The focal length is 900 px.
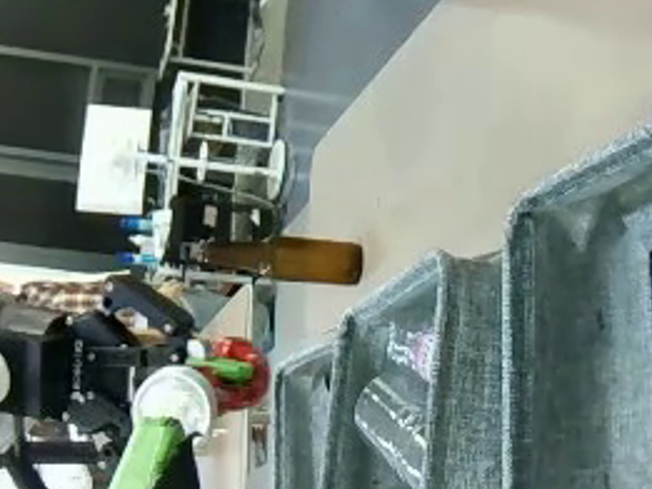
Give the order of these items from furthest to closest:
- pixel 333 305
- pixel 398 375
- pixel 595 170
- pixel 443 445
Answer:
pixel 333 305, pixel 398 375, pixel 443 445, pixel 595 170

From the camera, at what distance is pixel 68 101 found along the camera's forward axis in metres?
5.738

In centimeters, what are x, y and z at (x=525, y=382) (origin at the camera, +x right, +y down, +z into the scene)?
(11.2, 7.9, 50.1)

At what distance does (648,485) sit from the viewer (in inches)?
18.81

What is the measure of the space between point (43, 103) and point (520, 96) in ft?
17.879

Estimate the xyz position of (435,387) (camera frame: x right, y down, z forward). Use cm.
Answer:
(6.8, 9.1, 56.4)

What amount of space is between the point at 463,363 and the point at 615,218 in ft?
0.443

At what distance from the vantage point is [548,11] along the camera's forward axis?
2.221 feet

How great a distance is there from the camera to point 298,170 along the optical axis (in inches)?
185.01

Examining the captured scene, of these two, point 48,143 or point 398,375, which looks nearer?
point 398,375

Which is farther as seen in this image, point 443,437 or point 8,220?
point 8,220

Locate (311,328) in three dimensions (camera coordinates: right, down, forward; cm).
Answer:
(-2.2, 12.1, 130.4)

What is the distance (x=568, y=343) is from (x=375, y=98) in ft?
2.094

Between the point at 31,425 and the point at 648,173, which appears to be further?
the point at 31,425

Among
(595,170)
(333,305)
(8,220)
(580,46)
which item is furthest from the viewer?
(8,220)

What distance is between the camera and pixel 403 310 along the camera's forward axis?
76.2 centimetres

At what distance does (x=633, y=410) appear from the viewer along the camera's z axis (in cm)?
50.0

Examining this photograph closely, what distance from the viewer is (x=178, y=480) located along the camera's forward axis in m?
0.136

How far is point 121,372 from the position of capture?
56.5cm

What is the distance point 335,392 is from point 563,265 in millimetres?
364

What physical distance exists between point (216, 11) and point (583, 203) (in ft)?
17.068

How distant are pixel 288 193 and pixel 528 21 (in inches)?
159.26

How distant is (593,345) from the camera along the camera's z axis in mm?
522
